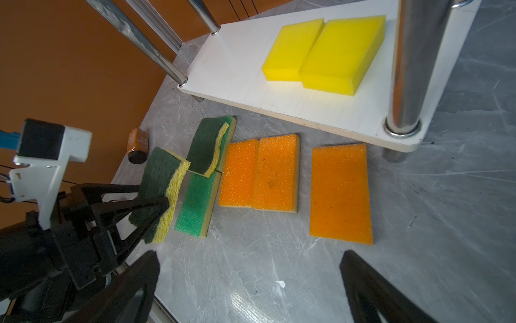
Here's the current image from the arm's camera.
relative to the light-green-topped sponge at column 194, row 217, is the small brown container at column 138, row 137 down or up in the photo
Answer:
up
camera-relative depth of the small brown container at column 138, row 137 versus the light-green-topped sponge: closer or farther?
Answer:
farther
